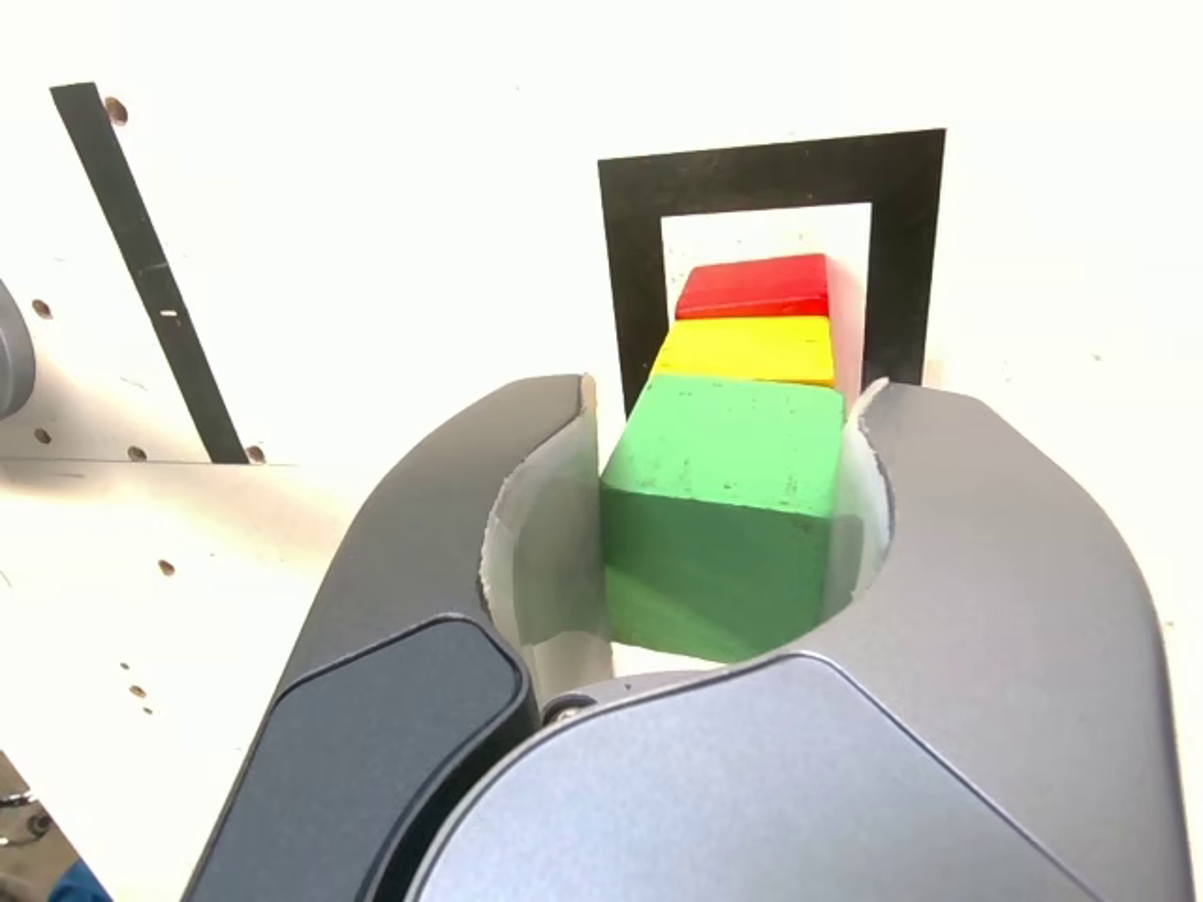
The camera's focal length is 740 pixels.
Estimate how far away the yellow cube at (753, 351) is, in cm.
17.5
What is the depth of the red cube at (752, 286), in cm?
20.4
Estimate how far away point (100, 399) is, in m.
0.319
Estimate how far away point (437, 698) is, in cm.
6.6
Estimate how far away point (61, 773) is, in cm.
50.3
